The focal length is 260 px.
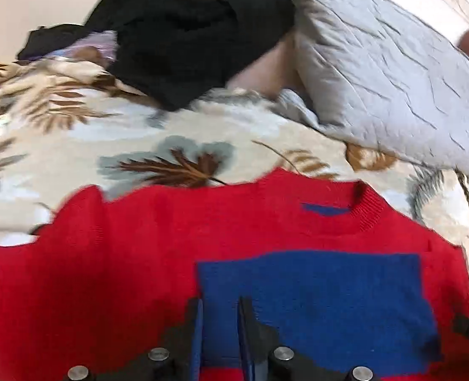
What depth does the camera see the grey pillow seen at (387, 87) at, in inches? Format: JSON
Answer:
{"value_in": 13.4}
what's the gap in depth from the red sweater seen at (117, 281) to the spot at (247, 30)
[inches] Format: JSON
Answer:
{"value_in": 9.7}
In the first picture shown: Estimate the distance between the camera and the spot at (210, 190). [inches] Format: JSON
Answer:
{"value_in": 9.3}
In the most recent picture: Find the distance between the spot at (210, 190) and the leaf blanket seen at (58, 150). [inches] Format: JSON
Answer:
{"value_in": 7.5}
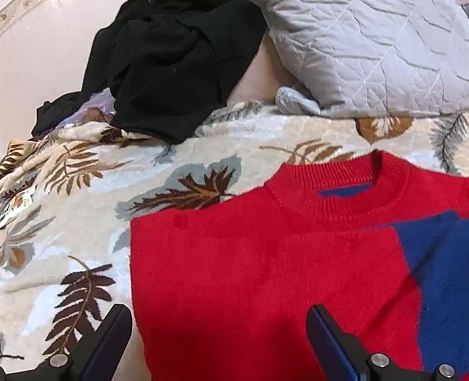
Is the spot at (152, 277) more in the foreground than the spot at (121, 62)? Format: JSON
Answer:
{"value": true}
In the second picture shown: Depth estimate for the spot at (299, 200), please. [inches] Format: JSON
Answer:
{"value_in": 8.9}
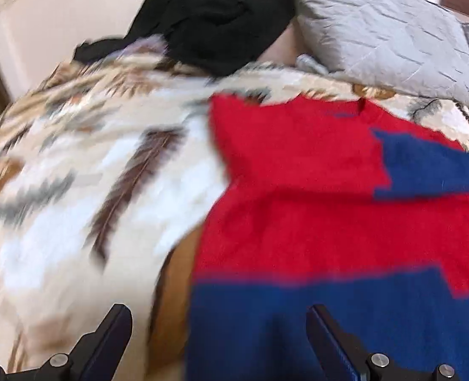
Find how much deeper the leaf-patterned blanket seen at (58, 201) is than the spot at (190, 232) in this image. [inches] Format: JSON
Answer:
{"value_in": 1.3}
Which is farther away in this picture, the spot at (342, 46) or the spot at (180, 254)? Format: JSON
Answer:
{"value": "spot at (342, 46)"}
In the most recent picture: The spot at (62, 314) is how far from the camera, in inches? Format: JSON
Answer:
{"value_in": 5.3}
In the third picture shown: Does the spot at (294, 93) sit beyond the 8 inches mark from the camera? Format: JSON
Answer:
{"value": true}
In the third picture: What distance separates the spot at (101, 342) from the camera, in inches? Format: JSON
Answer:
{"value_in": 2.7}
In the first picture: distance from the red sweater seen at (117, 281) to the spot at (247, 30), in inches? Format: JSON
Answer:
{"value_in": 16.7}
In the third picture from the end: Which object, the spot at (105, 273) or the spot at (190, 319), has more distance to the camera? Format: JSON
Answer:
{"value": "spot at (105, 273)"}
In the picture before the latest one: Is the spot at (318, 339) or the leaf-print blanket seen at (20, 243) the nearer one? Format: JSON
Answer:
{"value": "spot at (318, 339)"}
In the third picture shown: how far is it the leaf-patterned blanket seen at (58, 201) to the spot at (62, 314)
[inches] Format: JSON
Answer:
{"value_in": 5.4}
